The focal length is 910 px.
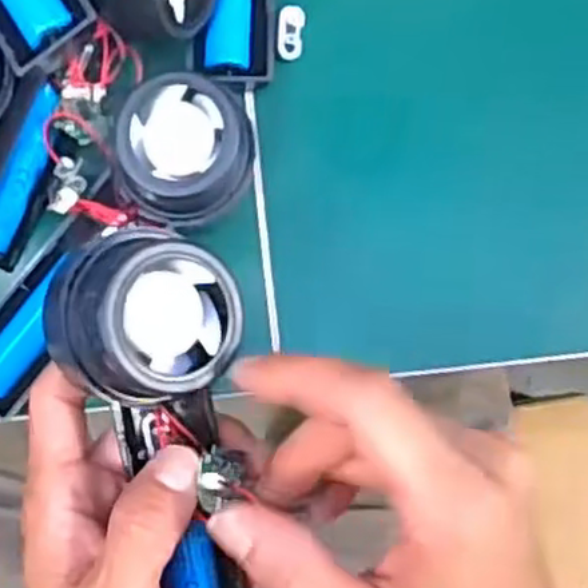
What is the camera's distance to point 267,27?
16.01 inches

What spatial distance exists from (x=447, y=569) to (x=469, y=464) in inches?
1.20

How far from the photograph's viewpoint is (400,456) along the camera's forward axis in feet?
0.85

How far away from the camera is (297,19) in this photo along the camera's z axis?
0.42m

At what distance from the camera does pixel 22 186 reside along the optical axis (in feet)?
1.24

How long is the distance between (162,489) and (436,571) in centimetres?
9.0

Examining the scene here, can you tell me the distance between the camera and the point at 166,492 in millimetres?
289

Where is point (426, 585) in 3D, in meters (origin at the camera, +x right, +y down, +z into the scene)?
(0.038, 0.084, 0.260)

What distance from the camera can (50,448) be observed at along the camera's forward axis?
308mm

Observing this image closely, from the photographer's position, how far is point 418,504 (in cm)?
25.7

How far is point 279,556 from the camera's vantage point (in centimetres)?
27.1

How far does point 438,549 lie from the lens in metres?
0.26

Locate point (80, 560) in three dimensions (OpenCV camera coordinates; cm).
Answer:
(-7.1, 8.9, 29.1)

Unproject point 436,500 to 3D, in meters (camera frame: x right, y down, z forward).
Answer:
(0.039, 0.058, 0.256)
